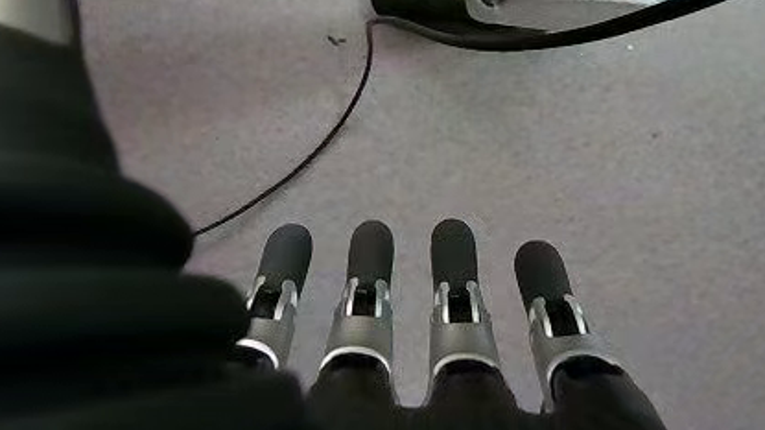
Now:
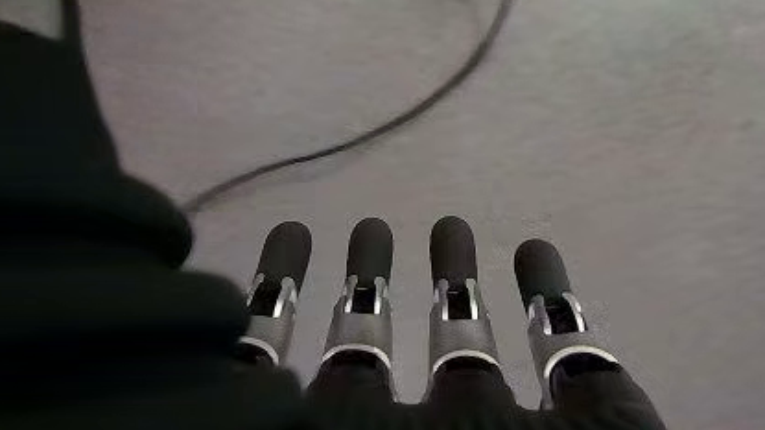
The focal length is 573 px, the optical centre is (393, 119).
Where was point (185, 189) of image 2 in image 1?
hidden
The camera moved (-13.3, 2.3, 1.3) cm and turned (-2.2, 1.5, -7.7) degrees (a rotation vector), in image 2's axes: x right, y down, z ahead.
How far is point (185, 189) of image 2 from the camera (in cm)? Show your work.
Match in image 1: hidden, so can't triangulate
Depth by eye ≈ 66.2 cm
